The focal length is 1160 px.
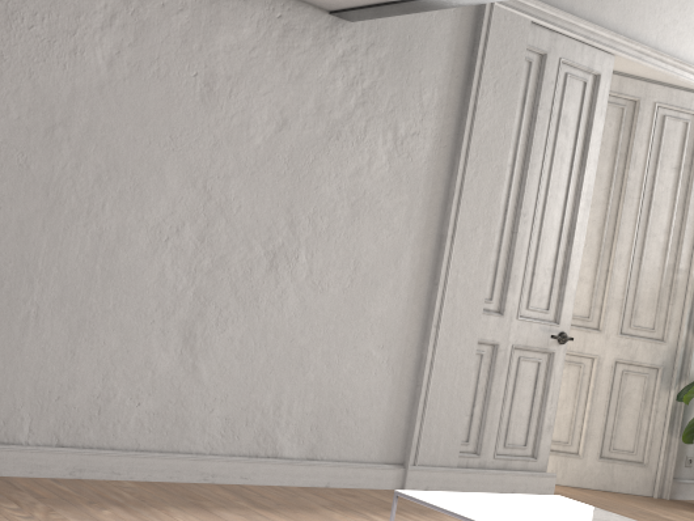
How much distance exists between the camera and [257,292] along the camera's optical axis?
5903mm

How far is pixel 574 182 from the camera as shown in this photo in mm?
7223

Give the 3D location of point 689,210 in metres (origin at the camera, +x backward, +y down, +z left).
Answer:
(-7.90, -0.35, -2.36)

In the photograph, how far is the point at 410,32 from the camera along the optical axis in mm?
6338

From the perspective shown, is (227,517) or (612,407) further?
(612,407)

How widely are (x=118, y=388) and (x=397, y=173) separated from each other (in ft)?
6.31

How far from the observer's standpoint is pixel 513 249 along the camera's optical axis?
22.8ft

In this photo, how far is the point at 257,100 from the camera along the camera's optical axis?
5.82 meters

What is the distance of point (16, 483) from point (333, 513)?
1445mm

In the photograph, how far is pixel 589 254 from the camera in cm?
777

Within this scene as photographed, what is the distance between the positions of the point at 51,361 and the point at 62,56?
136 centimetres

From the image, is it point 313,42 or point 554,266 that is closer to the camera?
point 313,42

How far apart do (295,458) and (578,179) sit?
2.57 meters

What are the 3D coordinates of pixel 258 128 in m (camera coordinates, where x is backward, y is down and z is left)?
(-5.83, -0.66, 0.44)

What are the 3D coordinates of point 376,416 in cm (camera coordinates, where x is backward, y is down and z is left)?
(-641, 87, -16)

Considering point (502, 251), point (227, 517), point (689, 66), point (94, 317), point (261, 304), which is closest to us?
point (227, 517)

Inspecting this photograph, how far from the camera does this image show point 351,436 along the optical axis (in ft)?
20.7

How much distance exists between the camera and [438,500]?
13.1 ft

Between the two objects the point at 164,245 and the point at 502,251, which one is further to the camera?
the point at 502,251

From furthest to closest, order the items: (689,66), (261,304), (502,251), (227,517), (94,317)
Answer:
(689,66)
(502,251)
(261,304)
(94,317)
(227,517)

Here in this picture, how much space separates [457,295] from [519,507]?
2.64 metres

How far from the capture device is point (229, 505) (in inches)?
210

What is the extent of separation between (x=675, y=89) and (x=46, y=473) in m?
4.91
